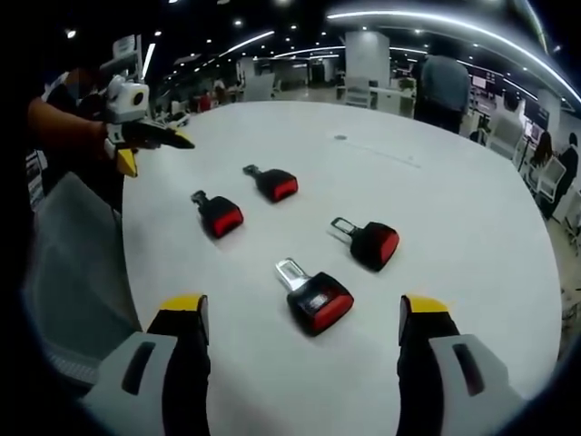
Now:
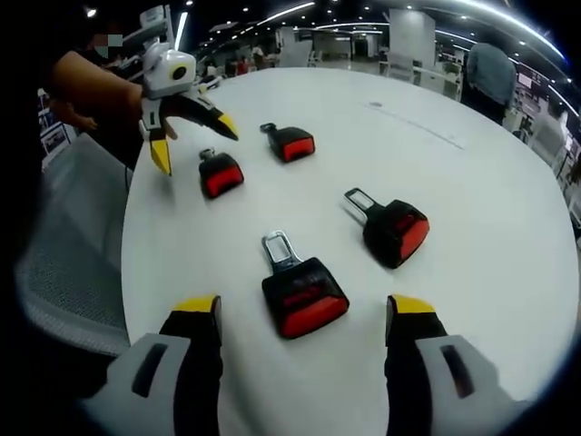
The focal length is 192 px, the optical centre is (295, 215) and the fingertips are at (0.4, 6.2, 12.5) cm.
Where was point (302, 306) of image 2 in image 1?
[321, 307]
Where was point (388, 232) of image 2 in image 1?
[370, 247]
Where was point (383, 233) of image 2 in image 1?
[366, 248]
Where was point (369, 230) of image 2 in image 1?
[355, 247]
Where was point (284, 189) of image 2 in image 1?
[280, 224]
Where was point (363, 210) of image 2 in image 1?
[347, 233]
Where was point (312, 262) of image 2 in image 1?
[321, 275]
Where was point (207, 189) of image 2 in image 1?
[213, 230]
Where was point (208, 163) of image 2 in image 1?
[208, 206]
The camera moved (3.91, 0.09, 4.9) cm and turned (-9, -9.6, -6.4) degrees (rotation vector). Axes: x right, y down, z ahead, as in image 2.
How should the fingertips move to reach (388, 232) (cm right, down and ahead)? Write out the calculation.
In image 1: (370, 247)
Lens distortion: too large to triangulate
Depth by eye ≈ 14.2 cm
Right of the camera ≈ 7.6 cm
Down from the camera ≈ 1.4 cm
From the fingertips = (right, down, depth) - fingertips = (7.6, 1.4, 14.2) - (0.4, 6.2, 12.5) = (7.2, -4.8, 1.7) cm
Is that point where the fingertips would close? no
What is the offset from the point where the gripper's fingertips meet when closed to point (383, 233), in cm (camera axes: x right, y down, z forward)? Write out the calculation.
In image 1: (366, 248)
Lens distortion: too large to triangulate
Depth by eye ≈ 14.6 cm
Right of the camera ≈ 7.3 cm
Down from the camera ≈ 1.5 cm
From the fingertips = (right, down, depth) - fingertips = (7.3, 1.5, 14.6) - (0.4, 6.2, 12.5) = (6.9, -4.7, 2.1) cm
Is that point where the fingertips would close? no
